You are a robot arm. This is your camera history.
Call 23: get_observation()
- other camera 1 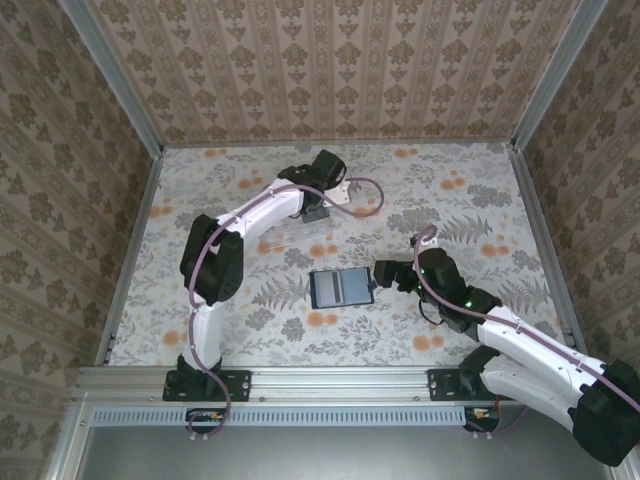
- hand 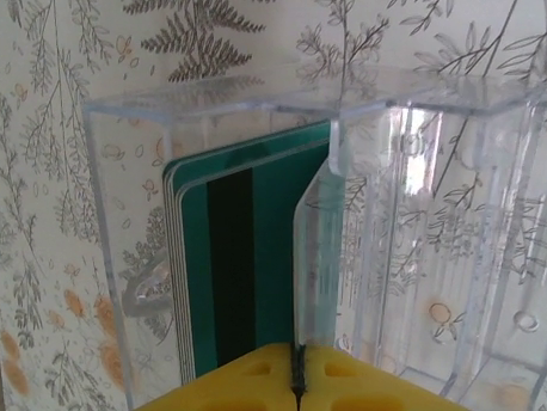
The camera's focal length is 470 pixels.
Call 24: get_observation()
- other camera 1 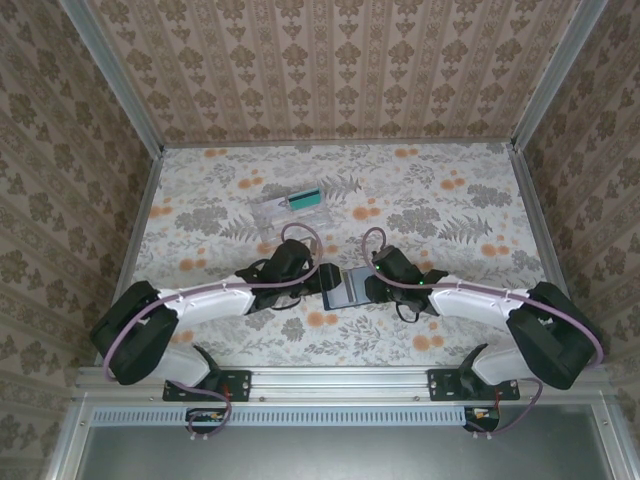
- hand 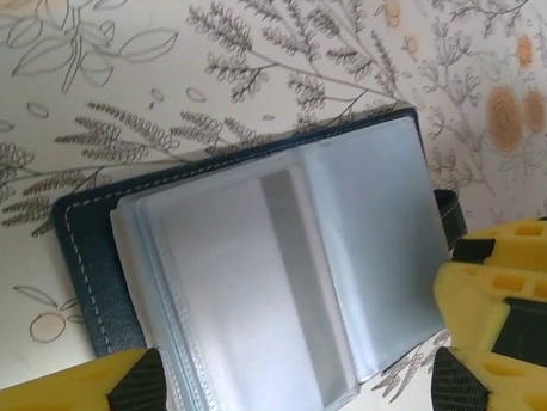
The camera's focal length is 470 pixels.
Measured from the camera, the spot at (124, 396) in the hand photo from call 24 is 3.0 inches away.
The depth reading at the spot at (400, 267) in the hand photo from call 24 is 7.4 inches.
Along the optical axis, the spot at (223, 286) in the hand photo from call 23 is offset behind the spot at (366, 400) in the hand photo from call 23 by 1.0 inches.
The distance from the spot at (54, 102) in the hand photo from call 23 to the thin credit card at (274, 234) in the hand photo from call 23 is 8.5 inches.
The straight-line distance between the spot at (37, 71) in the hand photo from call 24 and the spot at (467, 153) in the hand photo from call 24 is 8.1 inches.
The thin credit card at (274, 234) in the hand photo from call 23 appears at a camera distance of 4.0 inches.
